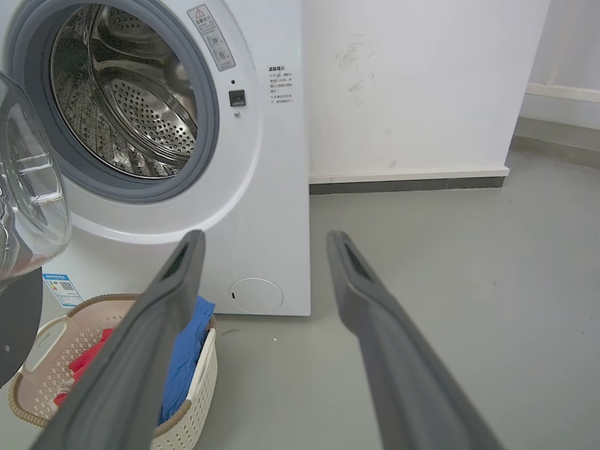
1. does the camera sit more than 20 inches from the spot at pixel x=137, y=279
Yes
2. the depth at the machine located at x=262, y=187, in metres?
About 0.488 metres
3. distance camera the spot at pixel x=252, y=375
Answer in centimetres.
About 59.0 centimetres
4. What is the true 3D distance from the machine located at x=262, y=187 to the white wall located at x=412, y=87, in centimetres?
About 70.0 centimetres
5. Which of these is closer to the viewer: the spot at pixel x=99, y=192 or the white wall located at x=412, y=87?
The spot at pixel x=99, y=192
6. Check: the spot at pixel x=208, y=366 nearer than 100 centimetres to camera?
Yes
